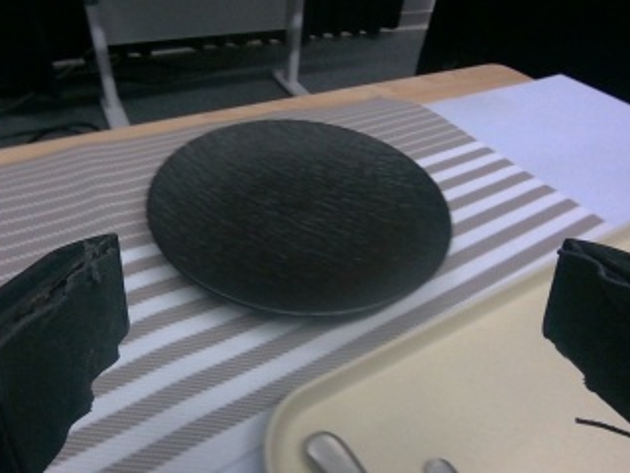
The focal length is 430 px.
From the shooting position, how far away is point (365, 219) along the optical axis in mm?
309

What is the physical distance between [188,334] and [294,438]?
0.081 metres

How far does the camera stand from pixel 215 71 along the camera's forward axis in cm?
191.1

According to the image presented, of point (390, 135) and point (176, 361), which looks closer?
point (176, 361)

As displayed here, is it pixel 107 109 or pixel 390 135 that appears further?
pixel 107 109

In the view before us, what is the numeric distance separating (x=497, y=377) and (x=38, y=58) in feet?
5.235

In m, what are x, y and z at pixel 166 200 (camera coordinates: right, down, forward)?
(-0.100, -0.024, 0.283)

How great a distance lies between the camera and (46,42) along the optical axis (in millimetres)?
1301

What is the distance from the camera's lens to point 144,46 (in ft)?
5.806

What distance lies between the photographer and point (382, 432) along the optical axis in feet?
0.669

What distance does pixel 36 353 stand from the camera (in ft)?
0.198

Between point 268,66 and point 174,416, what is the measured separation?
203.8cm

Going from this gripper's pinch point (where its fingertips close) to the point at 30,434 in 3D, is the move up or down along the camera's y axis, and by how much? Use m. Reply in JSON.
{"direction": "down", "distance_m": 0.022}

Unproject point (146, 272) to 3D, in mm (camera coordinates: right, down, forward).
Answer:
(-104, 23, 259)

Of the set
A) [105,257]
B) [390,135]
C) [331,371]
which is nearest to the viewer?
[105,257]

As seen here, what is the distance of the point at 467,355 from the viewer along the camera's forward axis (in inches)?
9.53

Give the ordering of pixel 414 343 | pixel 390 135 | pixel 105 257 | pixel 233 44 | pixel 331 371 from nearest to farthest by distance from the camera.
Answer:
pixel 105 257 → pixel 331 371 → pixel 414 343 → pixel 390 135 → pixel 233 44

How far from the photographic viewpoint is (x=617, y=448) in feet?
0.705

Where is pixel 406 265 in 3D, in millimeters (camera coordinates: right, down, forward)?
(57, 18, 269)

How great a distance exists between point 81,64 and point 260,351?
6.343 feet

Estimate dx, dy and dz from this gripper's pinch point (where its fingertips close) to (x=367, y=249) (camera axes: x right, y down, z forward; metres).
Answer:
(0.029, 0.002, 0.172)

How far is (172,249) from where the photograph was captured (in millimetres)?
249

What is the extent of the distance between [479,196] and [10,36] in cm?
153.0

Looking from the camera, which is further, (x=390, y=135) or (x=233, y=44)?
(x=233, y=44)

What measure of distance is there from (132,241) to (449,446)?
0.220 metres

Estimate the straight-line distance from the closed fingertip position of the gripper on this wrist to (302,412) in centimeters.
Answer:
12.0

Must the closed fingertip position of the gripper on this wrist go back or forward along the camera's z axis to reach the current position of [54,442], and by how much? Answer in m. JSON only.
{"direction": "back", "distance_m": 0.049}
